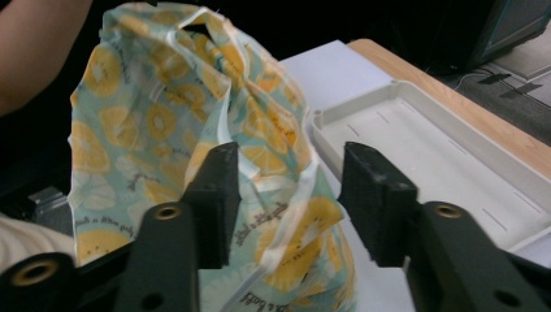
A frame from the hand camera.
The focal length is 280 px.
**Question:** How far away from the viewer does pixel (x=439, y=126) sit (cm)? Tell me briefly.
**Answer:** Approximately 47.8 cm.

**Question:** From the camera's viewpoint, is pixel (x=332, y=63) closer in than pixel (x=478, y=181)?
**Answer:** nope

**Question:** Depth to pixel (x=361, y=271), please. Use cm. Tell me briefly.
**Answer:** The depth is 35.1 cm.

